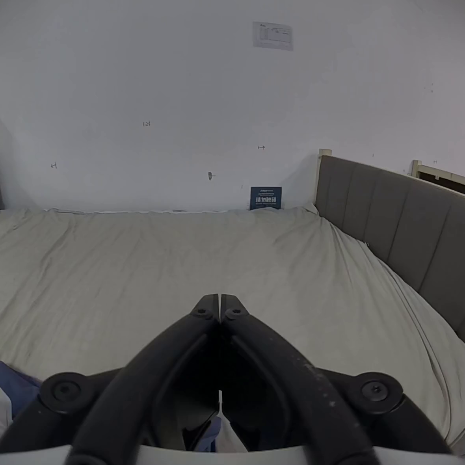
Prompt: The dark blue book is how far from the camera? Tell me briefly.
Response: About 125.0 cm.

